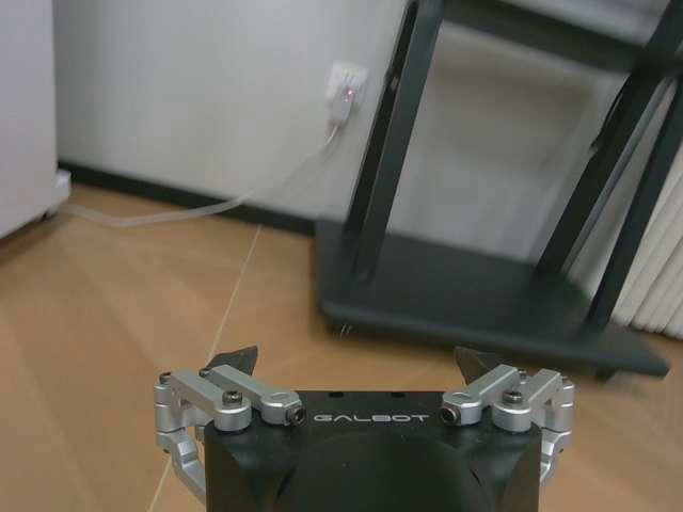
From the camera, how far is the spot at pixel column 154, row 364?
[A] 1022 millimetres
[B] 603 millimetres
[B] 603 millimetres

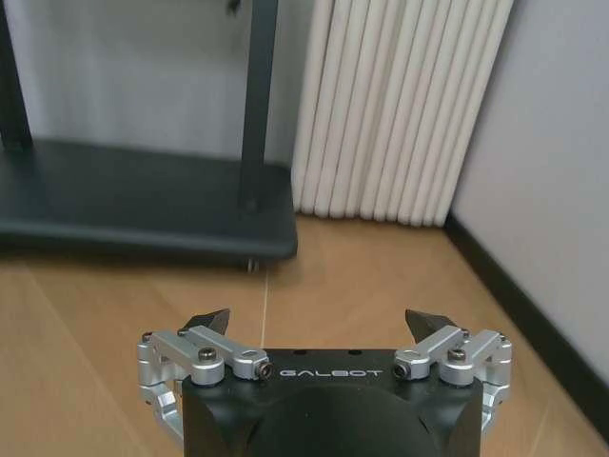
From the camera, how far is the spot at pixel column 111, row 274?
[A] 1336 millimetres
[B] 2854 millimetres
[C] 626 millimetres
[C] 626 millimetres

